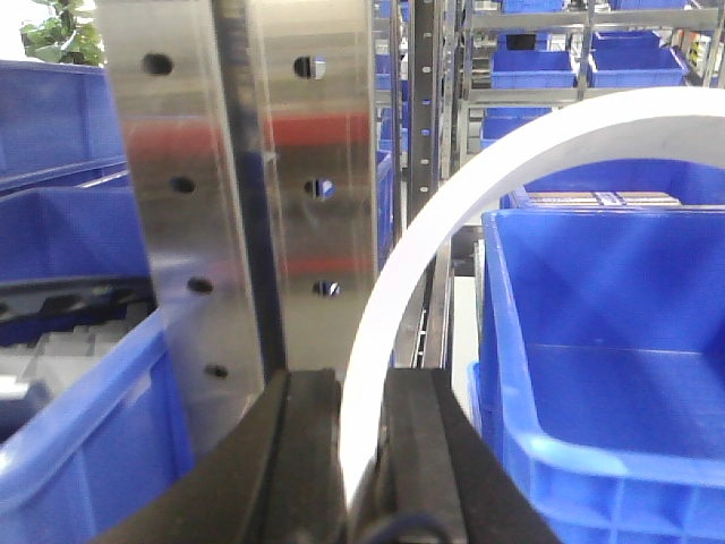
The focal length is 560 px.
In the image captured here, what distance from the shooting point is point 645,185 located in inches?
38.60

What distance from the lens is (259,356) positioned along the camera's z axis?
281mm

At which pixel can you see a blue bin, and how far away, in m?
[613, 305], 0.592 m

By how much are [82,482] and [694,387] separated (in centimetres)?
52.3

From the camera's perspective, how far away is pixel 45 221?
72.4 cm

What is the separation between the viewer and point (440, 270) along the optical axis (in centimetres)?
87.8

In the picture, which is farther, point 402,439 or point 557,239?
point 557,239

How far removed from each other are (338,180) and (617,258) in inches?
17.56

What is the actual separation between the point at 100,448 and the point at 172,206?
14.1 cm

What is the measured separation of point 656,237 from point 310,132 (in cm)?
46.9

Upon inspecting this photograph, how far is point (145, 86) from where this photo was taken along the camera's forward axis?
222 millimetres

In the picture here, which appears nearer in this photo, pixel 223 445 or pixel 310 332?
pixel 223 445

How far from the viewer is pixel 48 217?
721 millimetres

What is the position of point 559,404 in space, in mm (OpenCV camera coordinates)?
(193, 150, 527)

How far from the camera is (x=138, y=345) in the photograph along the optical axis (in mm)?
307

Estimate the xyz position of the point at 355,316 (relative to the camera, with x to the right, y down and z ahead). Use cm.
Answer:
(0.2, 3.6, 27.1)

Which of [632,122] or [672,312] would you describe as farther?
[672,312]

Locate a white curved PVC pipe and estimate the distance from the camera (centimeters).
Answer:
[454, 192], 10.4 centimeters

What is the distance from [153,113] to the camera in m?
0.226
